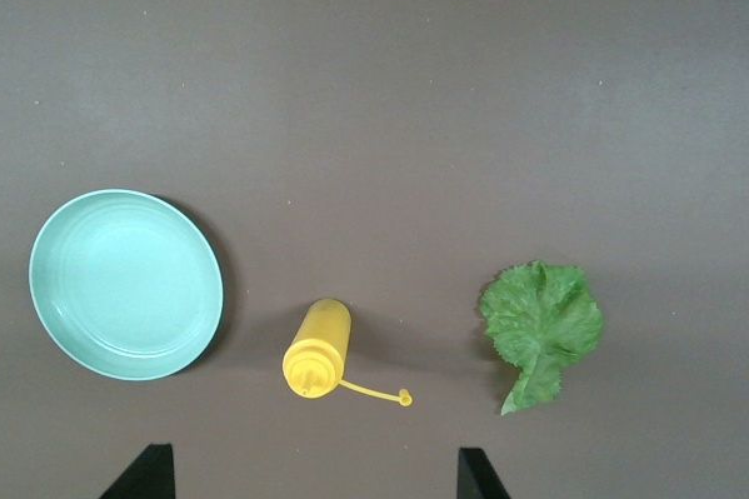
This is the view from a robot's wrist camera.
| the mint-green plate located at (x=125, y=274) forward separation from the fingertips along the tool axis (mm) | 346 |
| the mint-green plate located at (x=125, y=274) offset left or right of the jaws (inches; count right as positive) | -9 |
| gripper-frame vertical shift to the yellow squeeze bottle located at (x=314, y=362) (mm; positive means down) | 23 |
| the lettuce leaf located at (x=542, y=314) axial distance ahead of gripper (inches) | 13 |
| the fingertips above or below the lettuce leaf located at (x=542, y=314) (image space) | below |
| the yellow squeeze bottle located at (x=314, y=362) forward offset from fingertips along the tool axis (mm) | 198 |
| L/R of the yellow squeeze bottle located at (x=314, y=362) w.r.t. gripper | left |
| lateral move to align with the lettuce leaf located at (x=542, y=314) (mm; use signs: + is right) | 207 |
